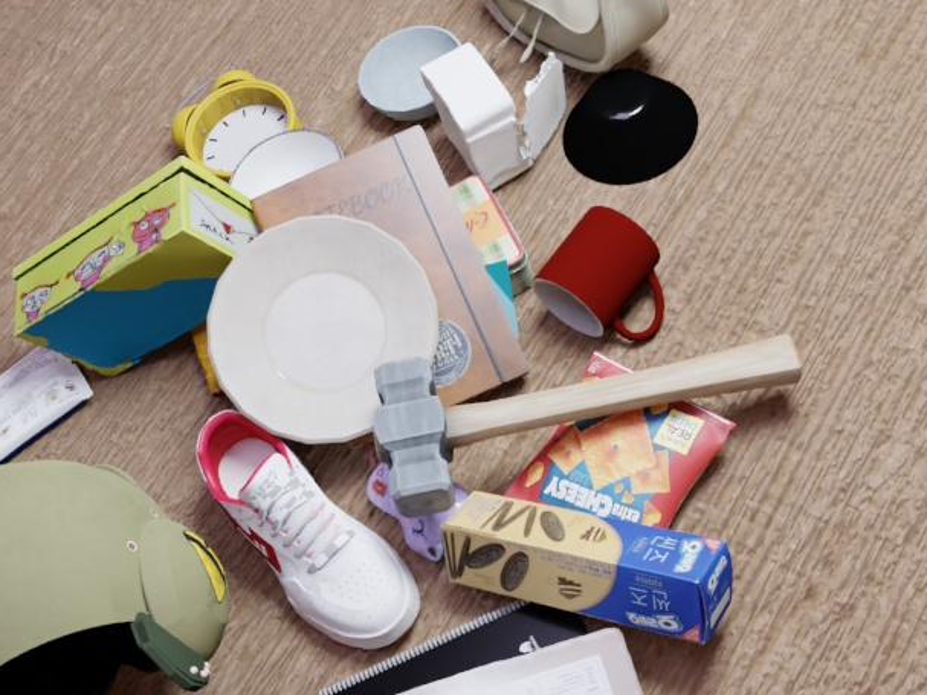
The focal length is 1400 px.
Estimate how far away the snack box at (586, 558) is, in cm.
101.1
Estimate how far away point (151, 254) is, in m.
1.195
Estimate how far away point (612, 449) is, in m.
1.056
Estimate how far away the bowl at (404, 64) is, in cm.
136.0
